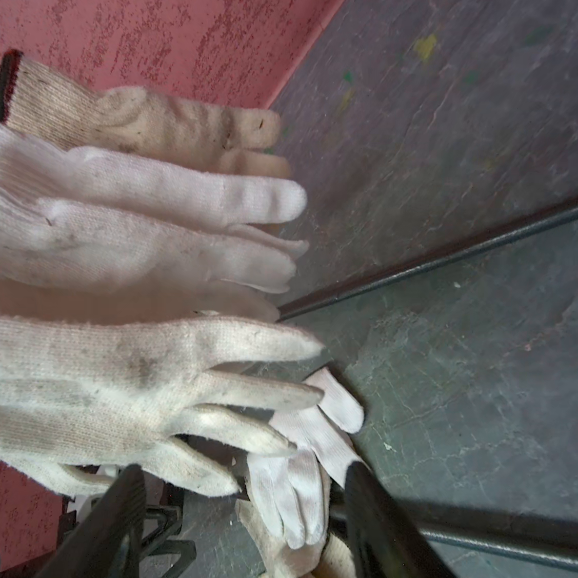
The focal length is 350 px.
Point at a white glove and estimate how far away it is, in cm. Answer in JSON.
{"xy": [291, 487], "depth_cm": 32.3}
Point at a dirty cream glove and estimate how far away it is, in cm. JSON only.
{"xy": [123, 130], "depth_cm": 18.6}
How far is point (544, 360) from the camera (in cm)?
23.1
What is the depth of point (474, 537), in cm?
23.3
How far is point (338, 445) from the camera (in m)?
0.319
